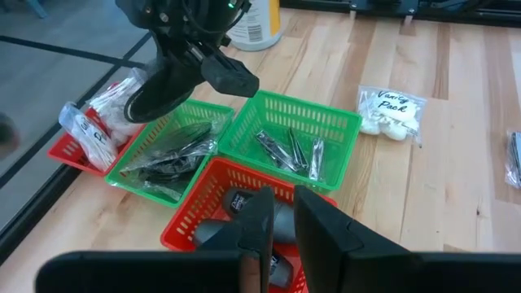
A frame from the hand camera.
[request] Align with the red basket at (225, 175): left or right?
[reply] left
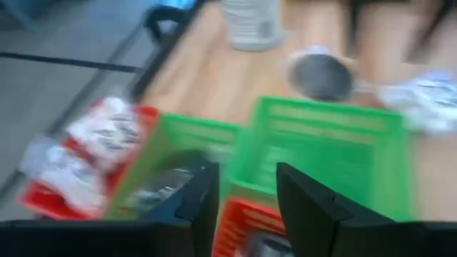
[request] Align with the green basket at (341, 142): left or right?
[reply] right
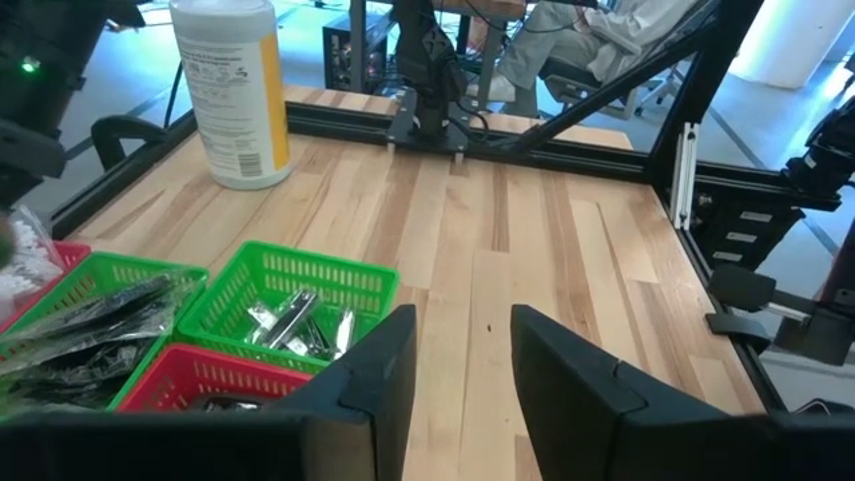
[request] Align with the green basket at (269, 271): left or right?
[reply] left
